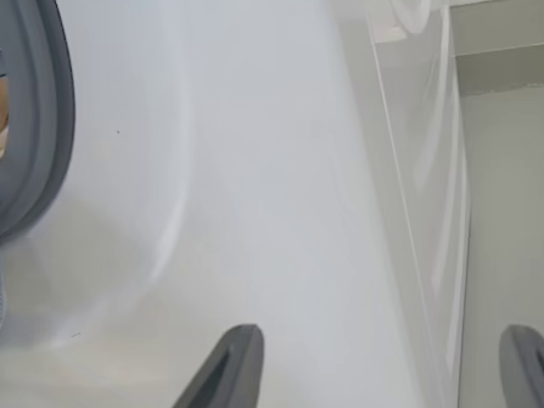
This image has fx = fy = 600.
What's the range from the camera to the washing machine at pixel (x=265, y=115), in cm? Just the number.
24.9

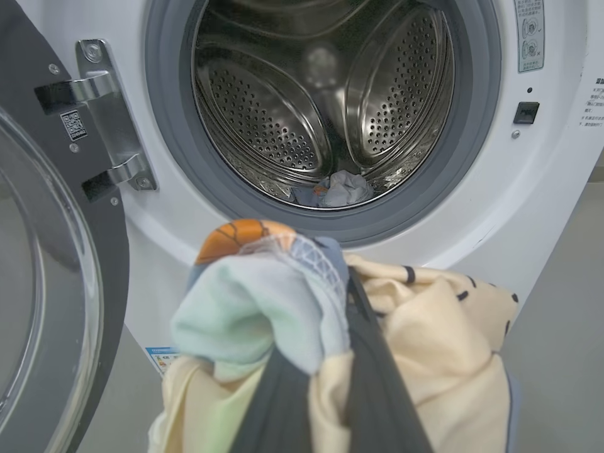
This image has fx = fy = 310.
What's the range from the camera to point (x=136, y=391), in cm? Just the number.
54.5

